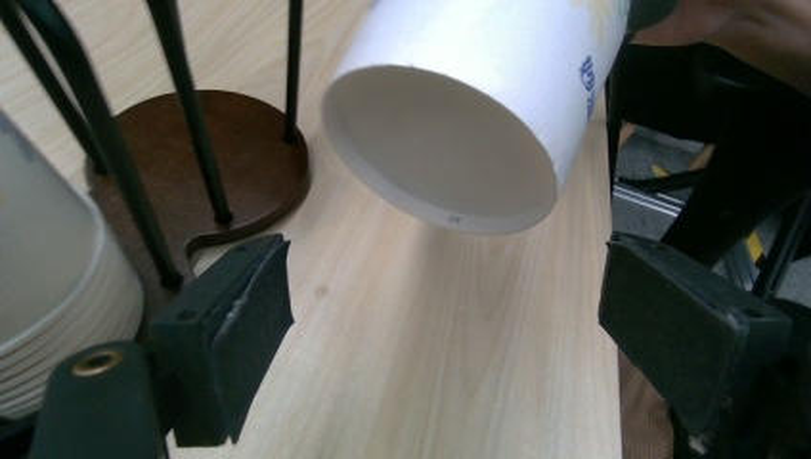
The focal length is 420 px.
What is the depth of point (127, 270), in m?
0.149
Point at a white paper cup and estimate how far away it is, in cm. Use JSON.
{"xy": [460, 100], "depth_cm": 7.1}
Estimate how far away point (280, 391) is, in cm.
16.7
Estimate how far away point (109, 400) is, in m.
0.053
